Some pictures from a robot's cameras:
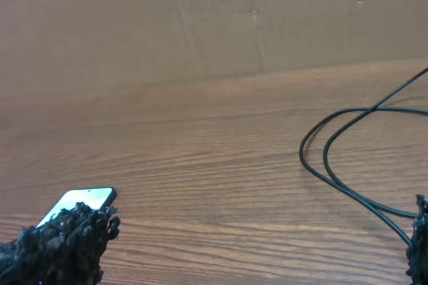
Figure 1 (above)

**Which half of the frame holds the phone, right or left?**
Left.

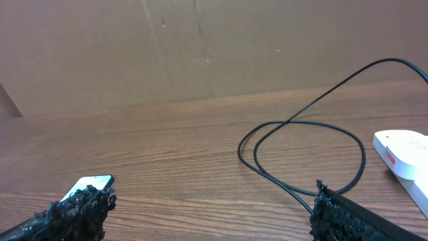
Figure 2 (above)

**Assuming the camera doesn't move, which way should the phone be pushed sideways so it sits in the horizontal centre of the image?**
Right.

